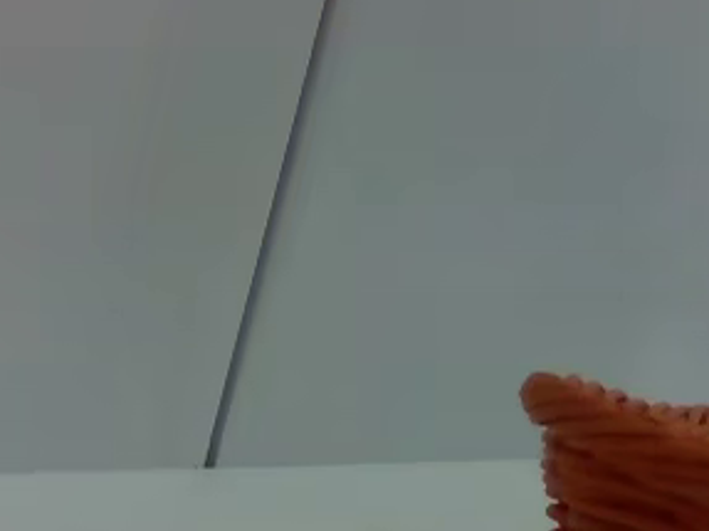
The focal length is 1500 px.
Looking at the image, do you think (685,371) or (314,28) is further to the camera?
(685,371)

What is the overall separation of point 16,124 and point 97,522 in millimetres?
153

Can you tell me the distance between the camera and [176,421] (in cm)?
60.2

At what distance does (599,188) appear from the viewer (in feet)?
2.248

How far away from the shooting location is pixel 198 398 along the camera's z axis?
23.79 inches

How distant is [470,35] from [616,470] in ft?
0.902

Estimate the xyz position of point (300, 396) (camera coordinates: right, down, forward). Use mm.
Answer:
(-23, 55, 633)

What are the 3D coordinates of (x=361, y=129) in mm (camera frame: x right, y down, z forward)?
(3, -53, 597)

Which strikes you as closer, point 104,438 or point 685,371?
point 104,438

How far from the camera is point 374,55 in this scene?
0.587 m

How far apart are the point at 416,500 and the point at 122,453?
0.141 metres

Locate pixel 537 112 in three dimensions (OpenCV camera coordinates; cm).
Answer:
(7.5, -6.4, 64.6)

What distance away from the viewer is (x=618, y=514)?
0.377 metres

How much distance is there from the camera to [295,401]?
63.4 cm

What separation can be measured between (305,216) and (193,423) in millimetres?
96

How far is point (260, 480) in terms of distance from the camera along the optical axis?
0.630 meters

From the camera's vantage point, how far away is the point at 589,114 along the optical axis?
664 millimetres

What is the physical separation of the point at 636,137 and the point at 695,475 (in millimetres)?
346

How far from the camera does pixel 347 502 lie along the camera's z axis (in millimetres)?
639

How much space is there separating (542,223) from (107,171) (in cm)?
21.7
